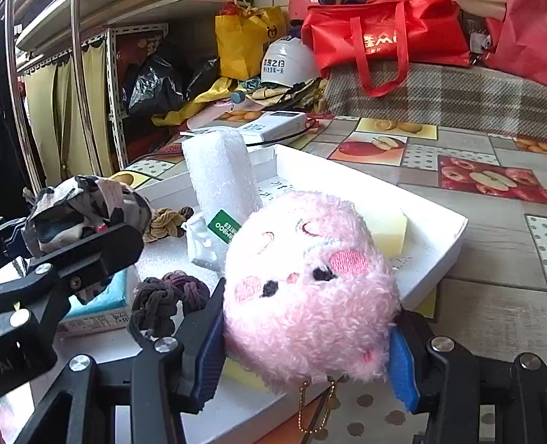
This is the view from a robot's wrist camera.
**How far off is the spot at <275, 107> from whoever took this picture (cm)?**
Maybe 82.5 centimetres.

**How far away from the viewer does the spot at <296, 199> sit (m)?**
Depth: 0.114 metres.

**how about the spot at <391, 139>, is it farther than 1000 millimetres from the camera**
nope

